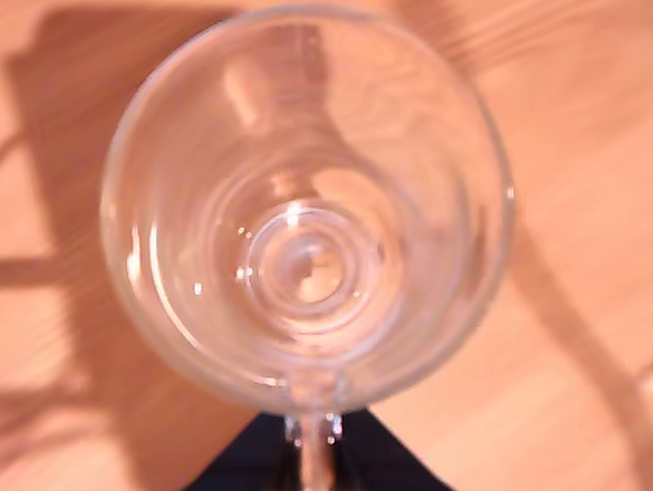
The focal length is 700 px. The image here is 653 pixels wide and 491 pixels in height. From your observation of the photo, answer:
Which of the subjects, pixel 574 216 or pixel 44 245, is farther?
pixel 574 216

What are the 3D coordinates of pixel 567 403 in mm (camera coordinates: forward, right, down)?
(298, 101, 67)

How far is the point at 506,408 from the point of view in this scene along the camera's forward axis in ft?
0.967

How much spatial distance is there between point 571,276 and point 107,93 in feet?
0.698

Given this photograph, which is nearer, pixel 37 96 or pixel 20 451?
pixel 20 451

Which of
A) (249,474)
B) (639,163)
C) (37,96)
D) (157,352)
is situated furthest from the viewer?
(639,163)

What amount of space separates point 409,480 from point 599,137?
0.259 m

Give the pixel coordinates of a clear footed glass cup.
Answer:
[310, 208]

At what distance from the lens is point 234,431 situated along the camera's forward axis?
282 mm

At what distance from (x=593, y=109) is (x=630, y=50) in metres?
0.033

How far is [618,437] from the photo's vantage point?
0.298 m

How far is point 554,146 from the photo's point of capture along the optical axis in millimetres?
313

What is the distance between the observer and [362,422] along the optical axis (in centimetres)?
11.6

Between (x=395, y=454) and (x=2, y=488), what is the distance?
0.225 m

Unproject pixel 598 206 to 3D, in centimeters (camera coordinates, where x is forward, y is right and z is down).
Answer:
(31.1, 11.8, -1.7)

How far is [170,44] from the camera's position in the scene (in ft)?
0.990

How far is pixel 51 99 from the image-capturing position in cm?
29.3

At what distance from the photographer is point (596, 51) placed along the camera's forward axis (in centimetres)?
32.1
